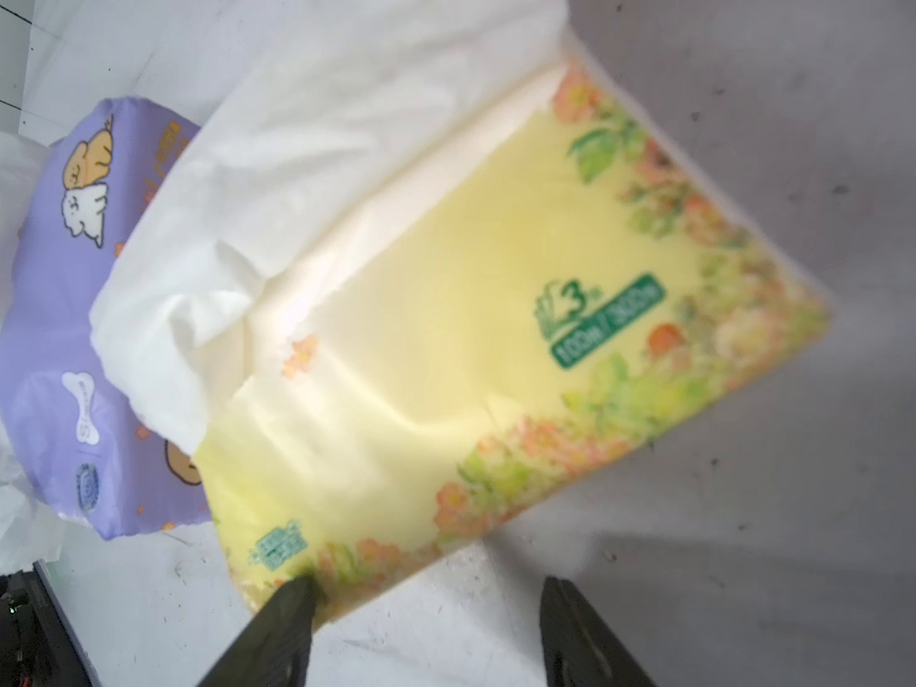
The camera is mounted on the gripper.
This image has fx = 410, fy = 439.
Q: i need to know: does the yellow pack at column 459, row 357 go farther from the camera or closer to the camera when it's moved to the purple pack at column 64, row 357?
Options: farther | closer
A: farther
Q: Which horizontal direction in the frame leads the purple pack at column 64, row 357 to the yellow pack at column 459, row 357?
Options: left | right
A: right
